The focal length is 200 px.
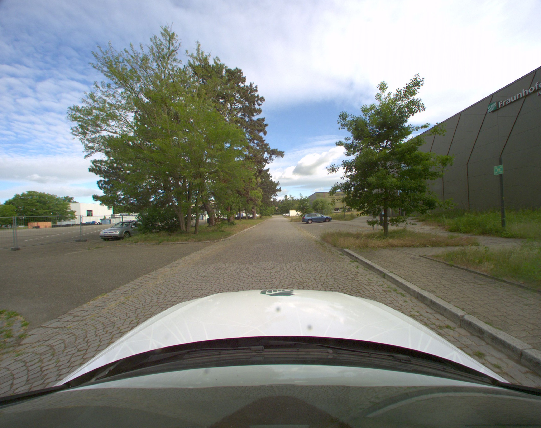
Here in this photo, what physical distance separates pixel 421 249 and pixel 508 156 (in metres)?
16.1

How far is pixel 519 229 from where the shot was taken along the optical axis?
8731 millimetres

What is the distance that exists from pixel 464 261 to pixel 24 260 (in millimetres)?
16584

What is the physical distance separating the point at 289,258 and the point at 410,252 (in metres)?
3.88

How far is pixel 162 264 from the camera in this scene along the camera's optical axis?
23.4 feet

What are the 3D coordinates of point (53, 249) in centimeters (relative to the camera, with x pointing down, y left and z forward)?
(223, 1380, 1267)

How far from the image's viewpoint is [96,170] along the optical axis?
50.6 ft

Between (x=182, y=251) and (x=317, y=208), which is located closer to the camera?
(x=182, y=251)

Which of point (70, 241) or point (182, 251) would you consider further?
point (70, 241)

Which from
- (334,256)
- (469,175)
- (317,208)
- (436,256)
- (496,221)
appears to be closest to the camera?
(436,256)

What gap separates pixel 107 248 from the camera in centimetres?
1244

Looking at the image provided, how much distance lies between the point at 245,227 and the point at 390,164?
17.3m

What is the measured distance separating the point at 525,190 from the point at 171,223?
2622cm

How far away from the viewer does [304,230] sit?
19397 millimetres

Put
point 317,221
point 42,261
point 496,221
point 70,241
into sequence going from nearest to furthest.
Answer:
1. point 42,261
2. point 496,221
3. point 70,241
4. point 317,221

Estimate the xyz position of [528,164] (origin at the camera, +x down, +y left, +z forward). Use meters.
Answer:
(-3.34, -17.65, 14.07)

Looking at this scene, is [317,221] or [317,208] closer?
[317,221]

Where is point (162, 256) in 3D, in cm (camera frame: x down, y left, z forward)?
(183, 469, 850)

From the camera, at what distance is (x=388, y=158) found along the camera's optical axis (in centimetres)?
920

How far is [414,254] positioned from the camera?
6.15 m

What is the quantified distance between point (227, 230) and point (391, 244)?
15.3 metres

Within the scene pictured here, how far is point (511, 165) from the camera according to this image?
15.0 meters

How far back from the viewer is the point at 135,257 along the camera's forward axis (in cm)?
845
